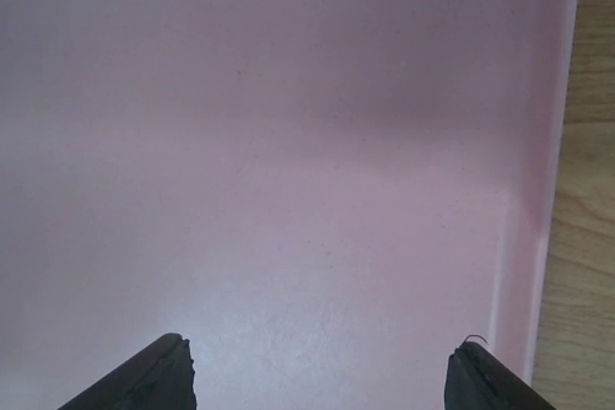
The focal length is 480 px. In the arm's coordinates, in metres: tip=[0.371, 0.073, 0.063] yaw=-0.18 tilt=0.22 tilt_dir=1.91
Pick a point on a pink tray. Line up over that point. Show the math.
Pink tray: pixel (253, 129)
Where the gripper would land: (343, 267)
Gap right in the picture ≈ -0.026 m
Gap up in the picture ≈ 0.041 m
Picture right, in the arm's axes = (cos(yaw), sin(yaw)) = (cos(-0.18), sin(-0.18)) = (0.984, -0.179)
Picture up, in the arm's axes = (-sin(yaw), cos(yaw)) = (0.179, 0.984)
Move = gap right · picture right + gap up · picture up = -0.026 · (0.984, -0.179) + 0.041 · (0.179, 0.984) = (-0.018, 0.045) m
Target = tip + move = (0.371, 0.073) + (-0.018, 0.045) = (0.353, 0.118) m
Length of the move = √((-0.018)² + 0.045²) = 0.048 m
Already lined up (within 0.02 m)? 0.048 ≥ 0.02, so no
